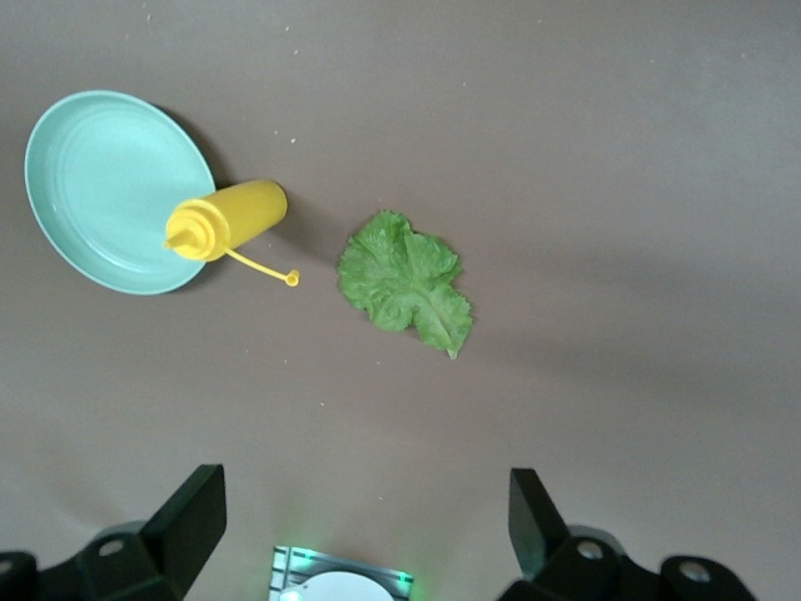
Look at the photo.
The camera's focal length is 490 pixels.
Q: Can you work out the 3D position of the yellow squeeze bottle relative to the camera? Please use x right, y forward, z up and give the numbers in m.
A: [-0.141, 0.346, 0.055]
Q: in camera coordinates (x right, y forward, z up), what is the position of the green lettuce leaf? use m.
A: [-0.008, 0.486, 0.033]
